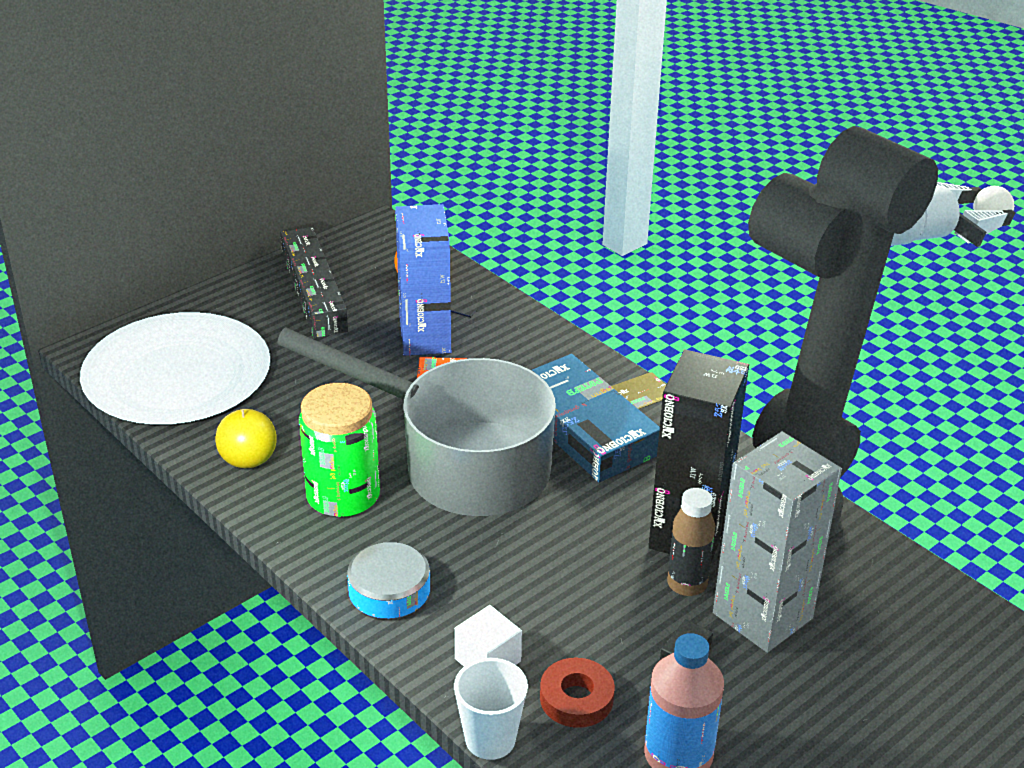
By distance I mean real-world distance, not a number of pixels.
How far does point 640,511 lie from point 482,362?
0.253 m

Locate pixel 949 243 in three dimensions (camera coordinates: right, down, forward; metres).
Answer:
(0.966, -0.310, 3.297)

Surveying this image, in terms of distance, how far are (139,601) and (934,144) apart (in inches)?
91.42

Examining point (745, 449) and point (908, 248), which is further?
point (908, 248)

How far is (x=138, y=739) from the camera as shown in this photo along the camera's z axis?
85.87 inches

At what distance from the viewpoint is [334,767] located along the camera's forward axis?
2.146m

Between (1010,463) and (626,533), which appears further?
(1010,463)

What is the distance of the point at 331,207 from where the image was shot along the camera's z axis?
212.7 centimetres

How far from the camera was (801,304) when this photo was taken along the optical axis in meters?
3.099

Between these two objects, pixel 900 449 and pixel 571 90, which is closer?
pixel 900 449

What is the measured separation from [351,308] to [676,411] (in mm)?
625

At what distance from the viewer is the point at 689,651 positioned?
4.306 feet

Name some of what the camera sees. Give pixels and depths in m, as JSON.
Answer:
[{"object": "bottle", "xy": [692, 544], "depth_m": 1.524}]

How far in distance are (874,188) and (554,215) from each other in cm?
199.1

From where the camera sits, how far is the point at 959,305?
3104 mm

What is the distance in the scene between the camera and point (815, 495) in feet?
4.621

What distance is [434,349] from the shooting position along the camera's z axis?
6.227ft

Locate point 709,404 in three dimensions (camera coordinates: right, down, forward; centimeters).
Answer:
(19.6, 2.0, 148.1)
